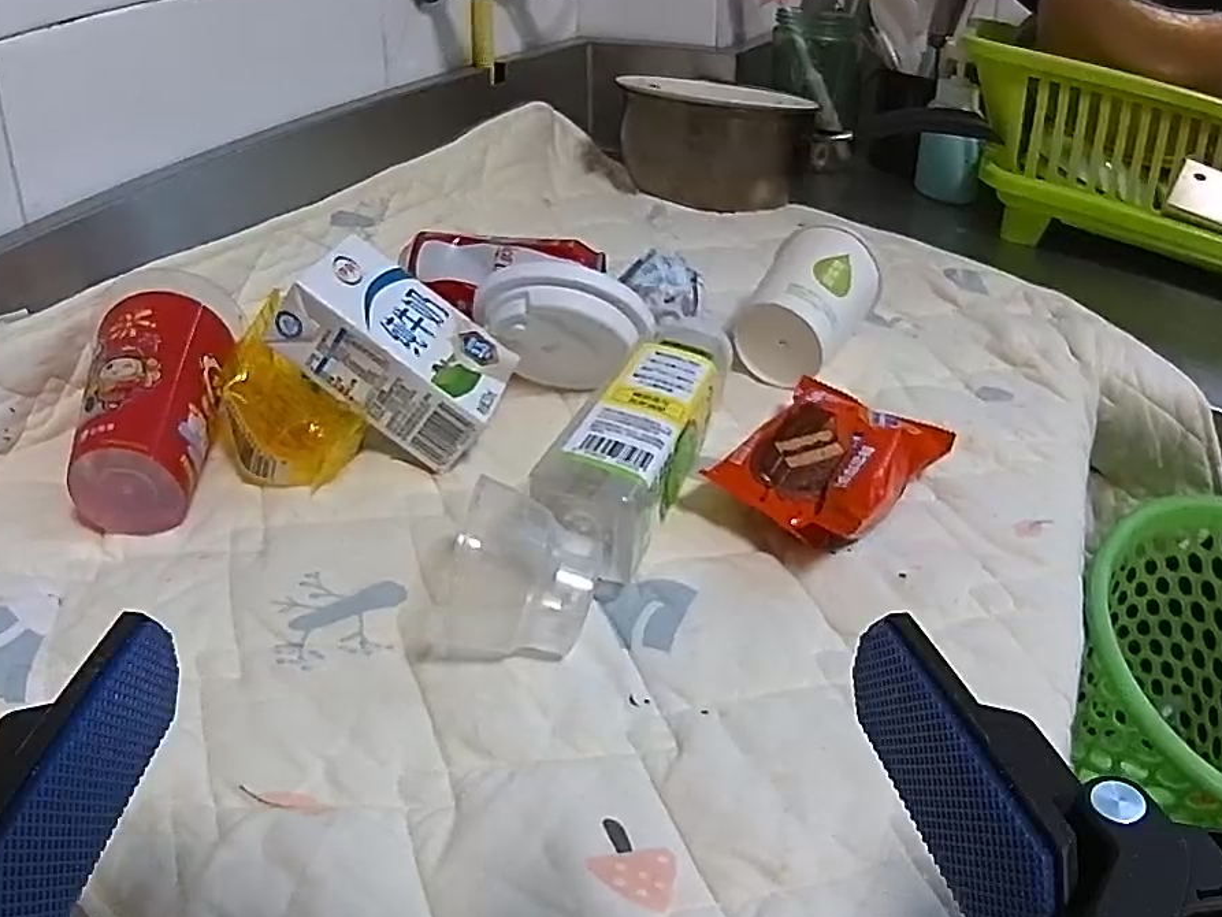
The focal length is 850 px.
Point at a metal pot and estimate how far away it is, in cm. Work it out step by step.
Pixel: (709, 144)
Opposite edges: (623, 133), (794, 157)
Size in pixels = √((794 - 623)² + (157 - 133)²) = 173 px
Actual size ≈ 15.1 cm
Depth = focal length · actual size / size in pixels = 850 · 15.1 / 173 = 74.2 cm
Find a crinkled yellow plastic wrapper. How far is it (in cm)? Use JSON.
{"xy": [283, 429], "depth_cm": 37.9}
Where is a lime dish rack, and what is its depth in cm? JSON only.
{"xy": [1089, 144], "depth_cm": 58.4}
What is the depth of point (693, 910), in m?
0.205
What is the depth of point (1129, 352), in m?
0.467
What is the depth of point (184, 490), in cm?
34.8
